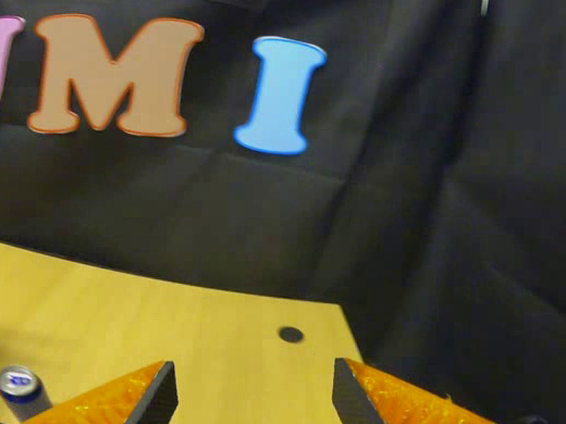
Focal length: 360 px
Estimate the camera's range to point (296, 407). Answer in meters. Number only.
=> 0.479
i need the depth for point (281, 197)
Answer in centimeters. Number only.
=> 81.9
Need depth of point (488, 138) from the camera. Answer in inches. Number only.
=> 32.2
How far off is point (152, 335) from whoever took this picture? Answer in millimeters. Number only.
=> 572
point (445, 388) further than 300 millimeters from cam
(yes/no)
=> Yes
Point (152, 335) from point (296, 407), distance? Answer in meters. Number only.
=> 0.289
